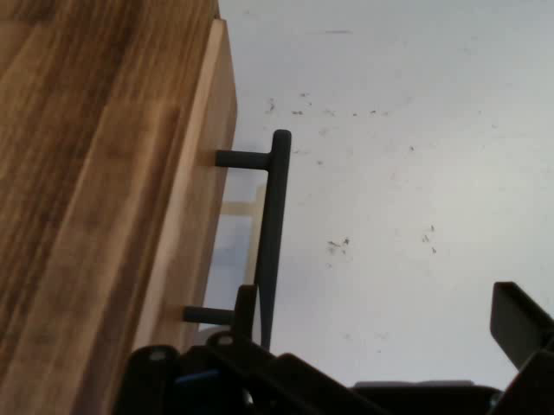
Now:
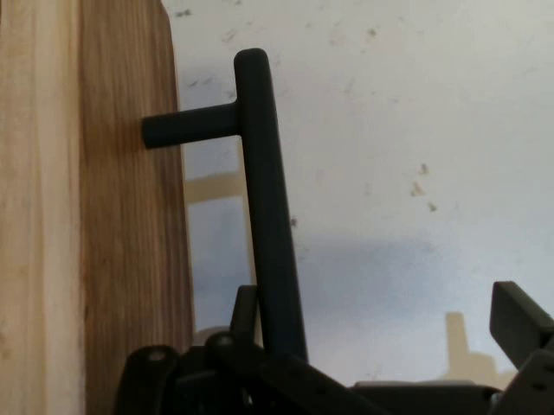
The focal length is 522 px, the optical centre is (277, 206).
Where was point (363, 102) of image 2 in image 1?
[401, 184]
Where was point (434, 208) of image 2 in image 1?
[435, 251]
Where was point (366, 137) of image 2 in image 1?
[400, 204]
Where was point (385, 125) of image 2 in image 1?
[412, 200]
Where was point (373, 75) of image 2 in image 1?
[410, 171]
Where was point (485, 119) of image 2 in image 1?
[473, 209]
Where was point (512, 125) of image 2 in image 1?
[489, 216]
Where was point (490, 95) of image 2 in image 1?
[478, 197]
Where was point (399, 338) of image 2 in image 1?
[402, 318]
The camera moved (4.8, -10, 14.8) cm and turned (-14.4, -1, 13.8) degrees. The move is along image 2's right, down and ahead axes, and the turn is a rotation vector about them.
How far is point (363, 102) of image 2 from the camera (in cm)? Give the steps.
Match in image 1: (401, 184)
Lens distortion: small
Without the rotation = (401, 184) rotated by (14.4, 1, -13.8) degrees = (392, 17)
Disparity in y = 17 - 102 = -85 px
Pixels from centre = 17 - 206 = -189 px
Depth = (focal length * move down - pixels from centre * move ahead) / disparity = (522 * (-10) - (-189) * 14.8) / (-85) = (-5220 - (-2797.2)) / (-85) = -2422.8 / (-85) = 28.5 cm
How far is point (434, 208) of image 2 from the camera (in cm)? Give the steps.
Match in image 1: (435, 251)
Lens distortion: small
Without the rotation = (435, 251) rotated by (14.4, 1, -13.8) degrees = (438, 79)
Disparity in y = 79 - 208 = -129 px
Pixels from centre = 79 - 206 = -127 px
Depth = (focal length * move down - pixels from centre * move ahead) / disparity = (522 * (-10) - (-127) * 14.8) / (-129) = (-5220 - (-1879.6)) / (-129) = -3340.4 / (-129) = 25.9 cm
